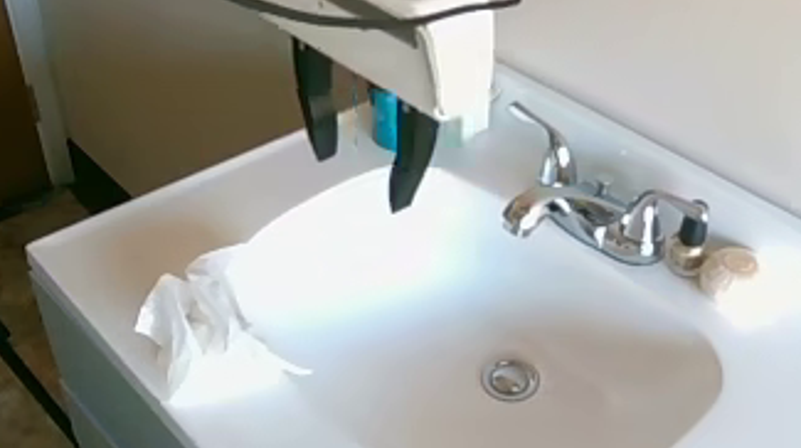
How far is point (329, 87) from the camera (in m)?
0.68
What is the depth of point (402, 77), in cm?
58.9
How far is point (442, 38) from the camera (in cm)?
54.4
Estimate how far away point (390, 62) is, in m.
0.59
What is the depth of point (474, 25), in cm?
55.8
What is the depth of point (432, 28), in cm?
54.3
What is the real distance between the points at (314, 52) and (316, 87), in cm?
2.6
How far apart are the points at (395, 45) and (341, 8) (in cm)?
5.4
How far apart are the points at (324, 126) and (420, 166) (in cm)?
9.4
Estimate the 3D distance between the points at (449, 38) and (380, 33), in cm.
6.2
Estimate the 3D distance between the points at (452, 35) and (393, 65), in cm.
5.9
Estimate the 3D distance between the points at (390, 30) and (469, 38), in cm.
5.5
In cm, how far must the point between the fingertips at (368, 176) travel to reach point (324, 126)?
4.8
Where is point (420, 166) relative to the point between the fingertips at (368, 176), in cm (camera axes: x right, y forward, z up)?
4.0, -4.8, 0.7
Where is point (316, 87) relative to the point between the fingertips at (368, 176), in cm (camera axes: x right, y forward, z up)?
-3.5, -1.2, 6.2
